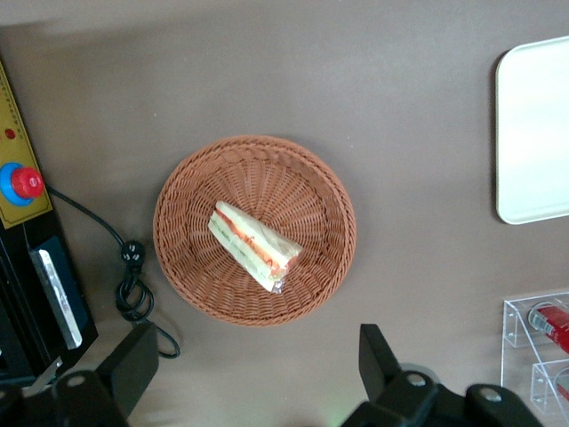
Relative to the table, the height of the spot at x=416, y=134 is 0.0 inches.
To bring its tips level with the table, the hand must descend 15.3 inches.
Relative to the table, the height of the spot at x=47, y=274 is 3.9 inches.
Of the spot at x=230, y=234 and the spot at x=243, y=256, the spot at x=243, y=256 is higher.
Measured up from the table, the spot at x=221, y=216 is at 1.9 inches.
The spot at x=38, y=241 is 2.5 inches above the table.
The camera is 20.8 inches above the table.
